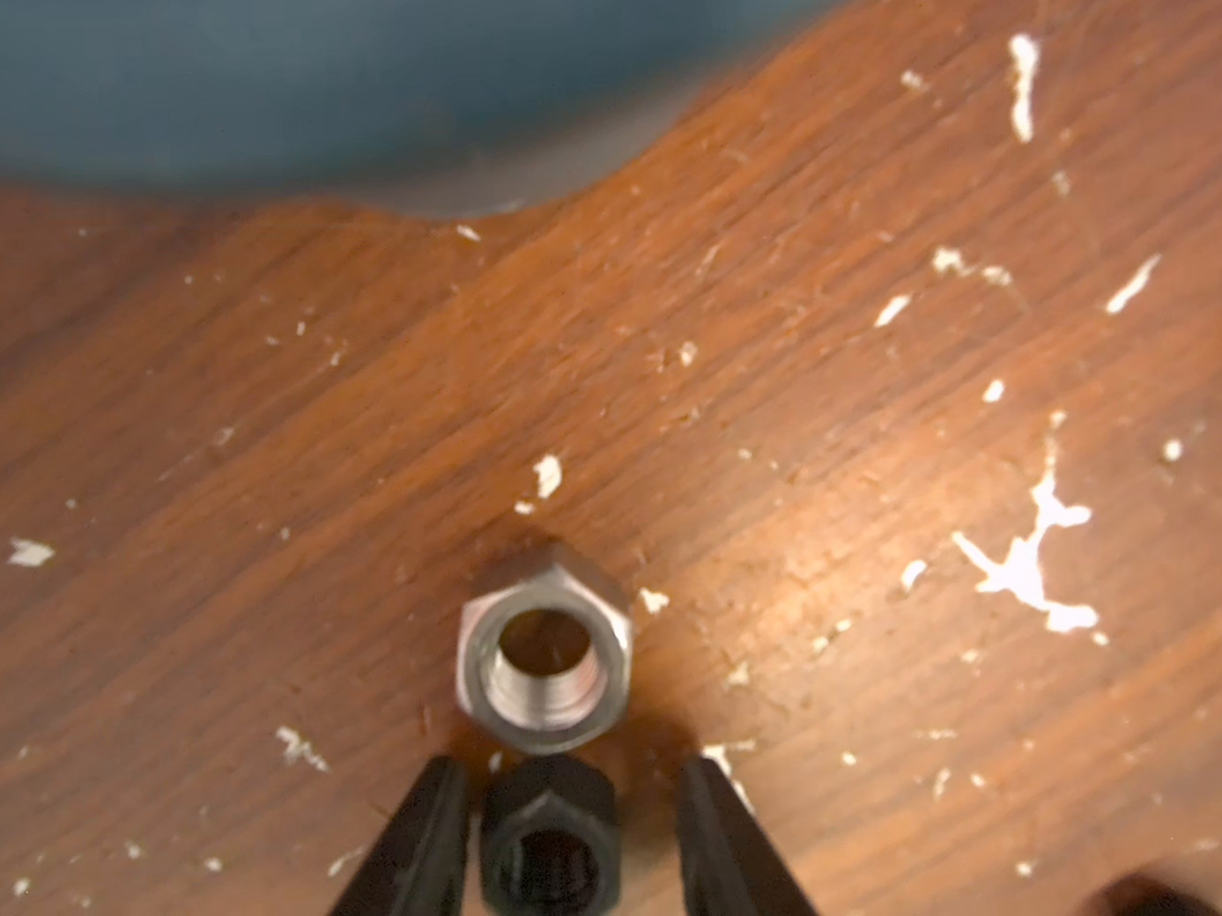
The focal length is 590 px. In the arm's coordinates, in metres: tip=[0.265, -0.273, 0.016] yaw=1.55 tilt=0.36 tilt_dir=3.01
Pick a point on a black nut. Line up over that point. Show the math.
Black nut: at (548, 839)
Where the gripper would land: (567, 771)
Offset right in the picture ~ -0.004 m
Offset up in the picture ~ -0.008 m
Picture right, in the arm's axes = (cos(yaw), sin(yaw)) = (cos(1.55), sin(1.55)) = (0.021, 1.000)
Picture up, in the arm's axes = (-sin(yaw), cos(yaw)) = (-1.000, 0.021)
Move = offset right * picture right + offset up * picture up = -0.004 * (0.021, 1.000) + (-0.008) * (-1.000, 0.021) = (0.008, -0.004) m
New position = tip + move = (0.265, -0.273) + (0.008, -0.004) = (0.273, -0.277) m
Distance to move = sqrt(0.008**2 + (-0.004)**2) = 0.009 m
Already lined up (within 0.02 m)? 0.009 < 0.02, so yes
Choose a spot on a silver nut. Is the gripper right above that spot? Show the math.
Silver nut: at (544, 661)
Where the gripper would land: (567, 771)
Offset right in the picture ~ -0.004 m
Offset up in the picture ~ 0.018 m
Picture right, in the arm's axes = (cos(yaw), sin(yaw)) = (cos(1.55), sin(1.55)) = (0.021, 1.000)
Picture up, in the arm's axes = (-sin(yaw), cos(yaw)) = (-1.000, 0.021)
Move = offset right * picture right + offset up * picture up = -0.004 * (0.021, 1.000) + 0.018 * (-1.000, 0.021) = (-0.018, -0.004) m
New position = tip + move = (0.265, -0.273) + (-0.018, -0.004) = (0.247, -0.277) m
Distance to move = sqrt((-0.018)**2 + (-0.004)**2) = 0.018 m
Lined up (within 0.02 m)? 0.018 < 0.02, so yes
